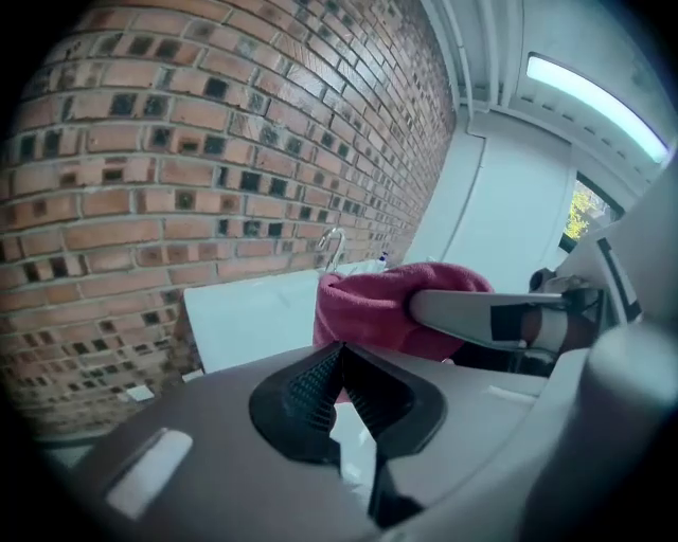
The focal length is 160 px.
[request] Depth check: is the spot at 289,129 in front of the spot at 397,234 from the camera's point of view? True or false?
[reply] True
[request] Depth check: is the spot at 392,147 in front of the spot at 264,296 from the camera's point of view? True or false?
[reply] False
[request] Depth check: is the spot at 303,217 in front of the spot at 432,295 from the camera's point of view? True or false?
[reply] False
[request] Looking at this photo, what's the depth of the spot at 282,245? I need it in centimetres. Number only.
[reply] 49.2
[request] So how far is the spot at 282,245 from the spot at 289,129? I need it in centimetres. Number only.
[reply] 33.0
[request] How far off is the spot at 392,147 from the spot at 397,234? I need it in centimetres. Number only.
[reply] 69.9
